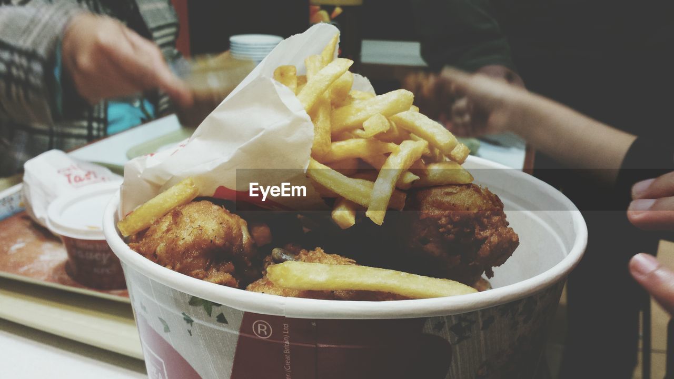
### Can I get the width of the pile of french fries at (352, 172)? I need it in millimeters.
126

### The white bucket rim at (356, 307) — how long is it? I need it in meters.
0.175

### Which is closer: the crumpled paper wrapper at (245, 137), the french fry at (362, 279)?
french fry

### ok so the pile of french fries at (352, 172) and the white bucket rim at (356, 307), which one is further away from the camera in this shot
pile of french fries

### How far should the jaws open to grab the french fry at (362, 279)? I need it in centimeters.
0.9

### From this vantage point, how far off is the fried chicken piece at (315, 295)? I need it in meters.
0.242

